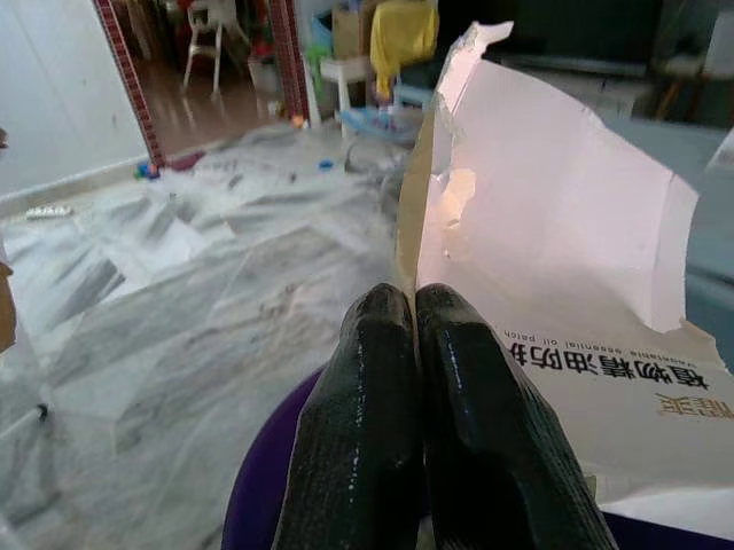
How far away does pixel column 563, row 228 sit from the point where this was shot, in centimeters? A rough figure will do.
16 cm or so.

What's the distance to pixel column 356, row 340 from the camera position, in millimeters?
I'd say 69 mm.

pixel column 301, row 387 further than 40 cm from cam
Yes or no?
No.

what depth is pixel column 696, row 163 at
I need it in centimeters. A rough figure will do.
The camera is 88 cm from pixel column 696, row 163.

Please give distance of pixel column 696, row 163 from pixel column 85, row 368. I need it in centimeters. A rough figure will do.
148 cm

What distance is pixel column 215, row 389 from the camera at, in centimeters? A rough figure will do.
Close to 112 cm.

